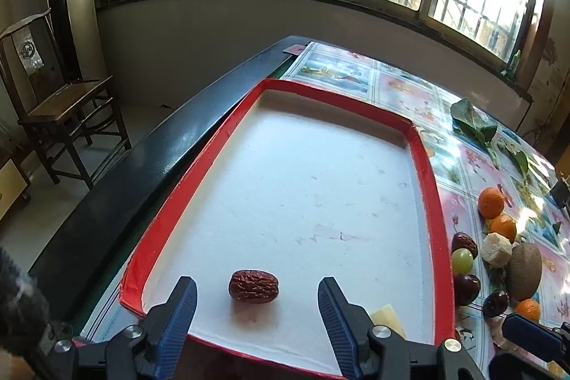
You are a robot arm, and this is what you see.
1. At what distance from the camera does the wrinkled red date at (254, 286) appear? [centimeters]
13.9 centimeters
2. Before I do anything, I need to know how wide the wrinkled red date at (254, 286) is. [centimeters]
2.0 centimeters
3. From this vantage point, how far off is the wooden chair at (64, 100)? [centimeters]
85.5 centimeters
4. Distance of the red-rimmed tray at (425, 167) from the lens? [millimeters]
215 millimeters
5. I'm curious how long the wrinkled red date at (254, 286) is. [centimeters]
2.8 centimeters
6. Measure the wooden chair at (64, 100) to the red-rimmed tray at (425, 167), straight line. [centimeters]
133.3 centimeters
